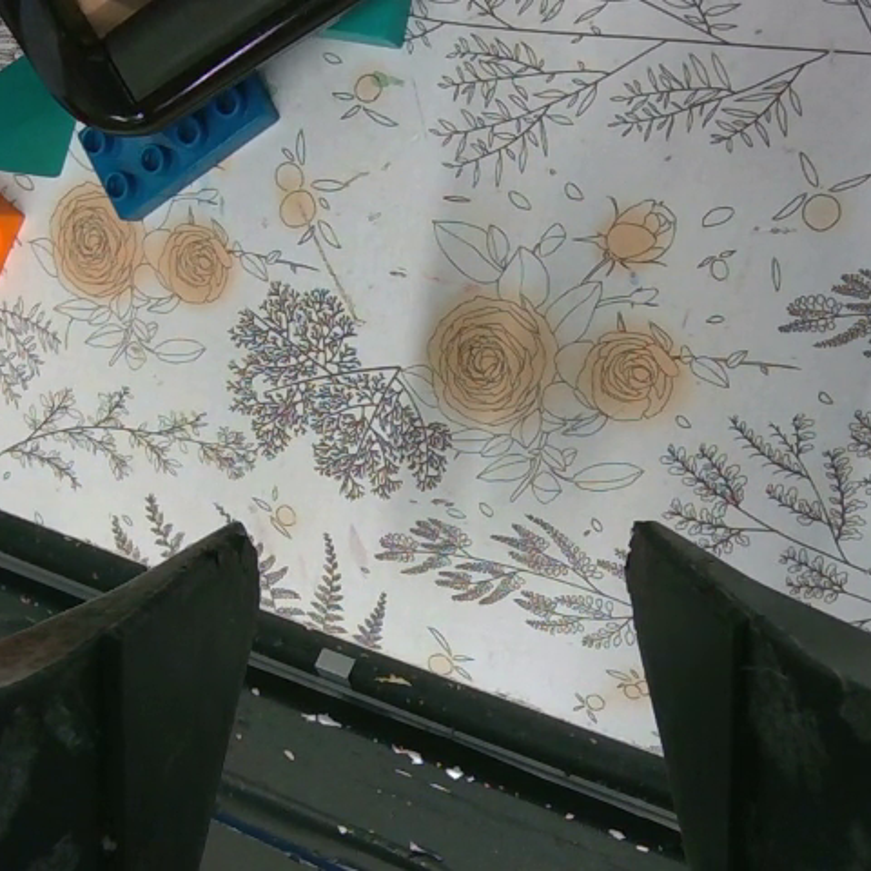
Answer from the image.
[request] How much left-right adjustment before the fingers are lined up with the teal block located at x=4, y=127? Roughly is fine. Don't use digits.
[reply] left fourteen centimetres
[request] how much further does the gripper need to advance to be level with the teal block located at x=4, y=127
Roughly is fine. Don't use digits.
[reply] sixteen centimetres
